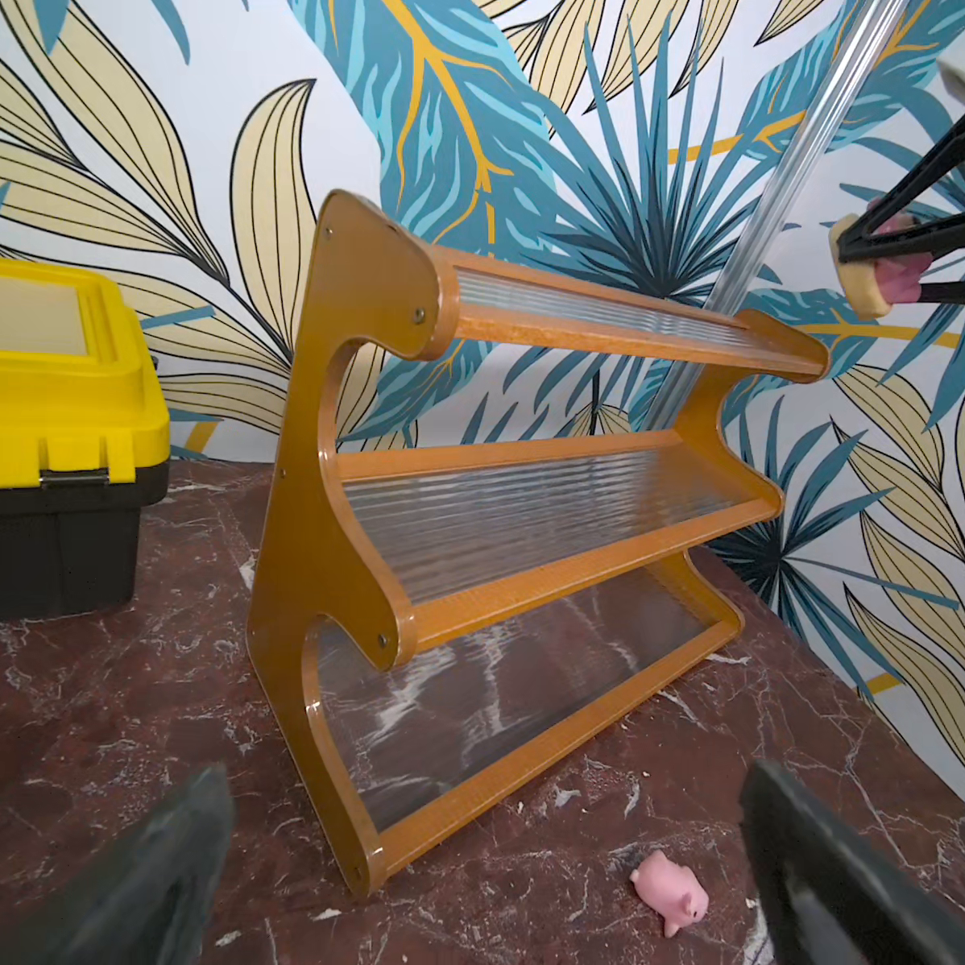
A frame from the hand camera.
Q1. What is the lateral distance, with direction, from the gripper tips to the pink toy near (x=670, y=889)?
A1. Right 122 millimetres.

Q2. Report the pink toy near (x=670, y=889)'s offset above or below the gripper's aim line in the tool frame.
A2. Down 296 millimetres.

Q3. Question for the scene: gripper goes 100 millimetres ahead in its facing direction — is the pink toy near (x=670, y=889) still beyond it? Yes or no?
A3. Yes.

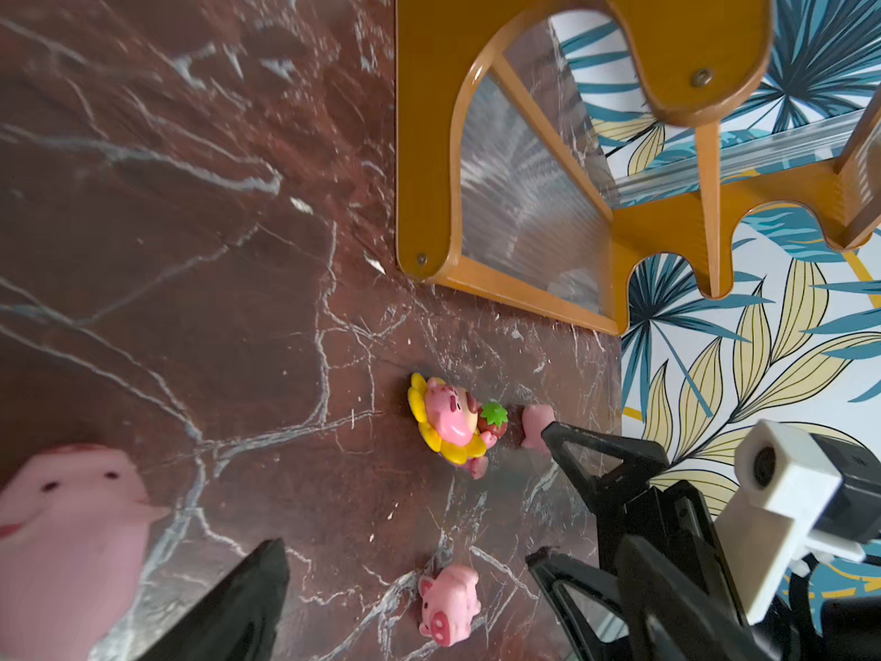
Q4. Report the pink toy near (x=449, y=601)'s offset above or below the gripper's aim line in the tool frame.
A4. Down 131 millimetres.

Q5. Question for the scene: gripper goes 150 millimetres ahead in its facing direction — is the pink toy near (x=449, y=601) still beyond it? Yes or no?
A5. No.

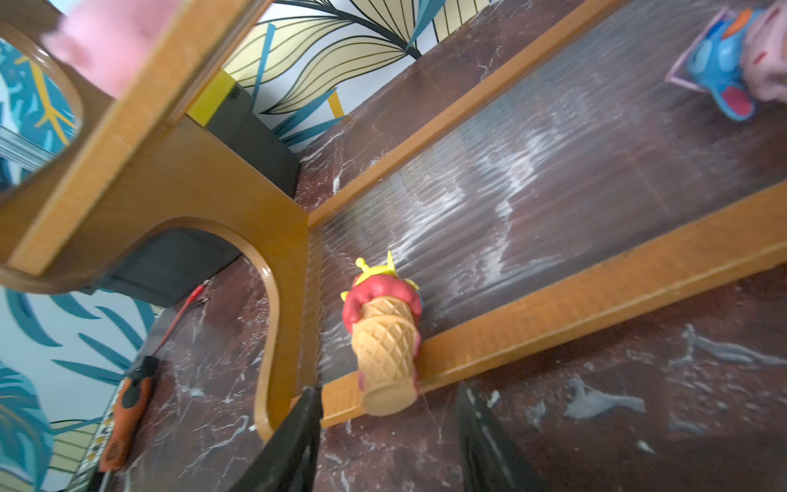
Q6. Question for the scene: gripper goes 320 millimetres ahead in its facing direction — is the orange-handled screwdriver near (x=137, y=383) still beyond it? Yes or no?
A6. No.

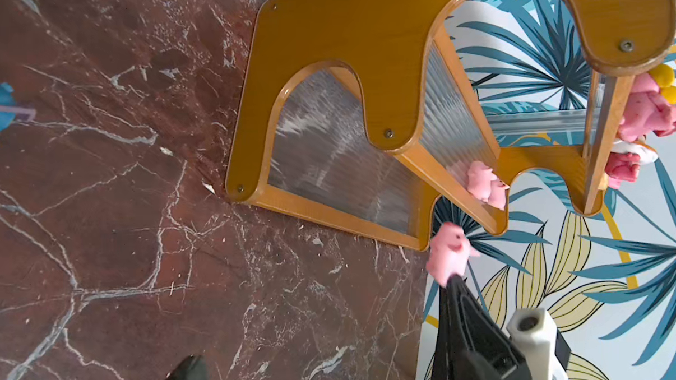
Q7. Question for the scene: gripper goes 300 millimetres ahead in its facing direction — is the piglet near (x=449, y=245) still beyond it? Yes or no?
A7. No.

